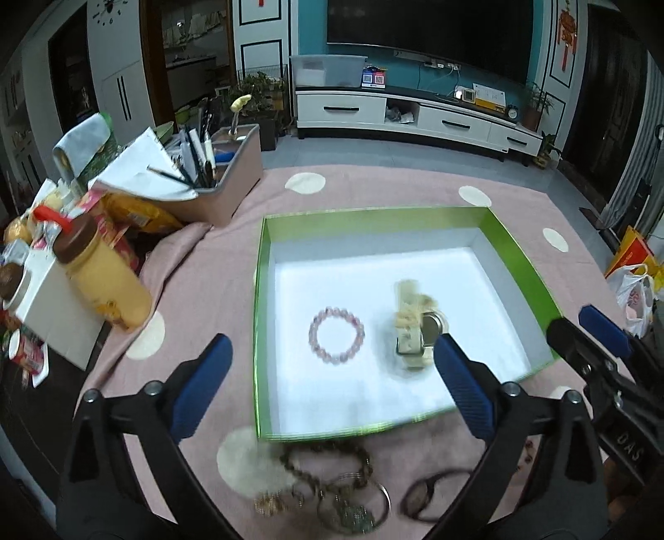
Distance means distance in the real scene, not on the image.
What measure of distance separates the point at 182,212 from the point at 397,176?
37.6cm

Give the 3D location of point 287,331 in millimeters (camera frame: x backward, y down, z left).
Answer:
(-244, 67, 43)

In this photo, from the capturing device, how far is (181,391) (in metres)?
0.07

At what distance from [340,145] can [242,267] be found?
1532mm

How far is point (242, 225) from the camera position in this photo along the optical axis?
1.162ft

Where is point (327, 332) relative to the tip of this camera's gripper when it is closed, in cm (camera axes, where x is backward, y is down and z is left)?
(-11.1, 3.2, 0.4)

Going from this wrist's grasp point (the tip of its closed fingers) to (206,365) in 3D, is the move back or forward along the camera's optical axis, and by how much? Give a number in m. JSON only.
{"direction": "back", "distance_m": 0.046}

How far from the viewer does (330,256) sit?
30.1 centimetres

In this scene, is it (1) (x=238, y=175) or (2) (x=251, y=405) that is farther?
(1) (x=238, y=175)

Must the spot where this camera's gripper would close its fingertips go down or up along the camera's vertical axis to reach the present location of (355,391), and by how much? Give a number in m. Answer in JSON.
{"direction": "down", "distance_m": 0.078}

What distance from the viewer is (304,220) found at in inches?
10.12

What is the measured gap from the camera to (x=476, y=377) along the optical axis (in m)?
0.07

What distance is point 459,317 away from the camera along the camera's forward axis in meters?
0.25

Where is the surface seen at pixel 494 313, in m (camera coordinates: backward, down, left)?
(-0.256, 0.060, -0.194)

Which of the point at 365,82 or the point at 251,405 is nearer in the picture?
the point at 251,405

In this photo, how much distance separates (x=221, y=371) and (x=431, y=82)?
7.215 feet

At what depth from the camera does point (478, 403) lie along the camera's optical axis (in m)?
0.07

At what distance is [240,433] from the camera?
0.17 metres

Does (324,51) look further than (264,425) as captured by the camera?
Yes

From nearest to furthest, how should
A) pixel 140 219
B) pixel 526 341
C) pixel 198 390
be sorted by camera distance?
pixel 198 390 → pixel 526 341 → pixel 140 219

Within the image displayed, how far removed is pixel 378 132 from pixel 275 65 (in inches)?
37.03

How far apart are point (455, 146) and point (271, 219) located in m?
1.92

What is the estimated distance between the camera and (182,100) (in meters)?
2.17

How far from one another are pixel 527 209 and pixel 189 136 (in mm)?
639

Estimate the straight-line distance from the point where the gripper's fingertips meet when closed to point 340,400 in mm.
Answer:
109

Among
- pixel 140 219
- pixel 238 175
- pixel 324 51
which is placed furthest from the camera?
pixel 324 51

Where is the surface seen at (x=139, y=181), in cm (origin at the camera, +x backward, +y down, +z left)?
(-22.8, -9.7, 22.8)
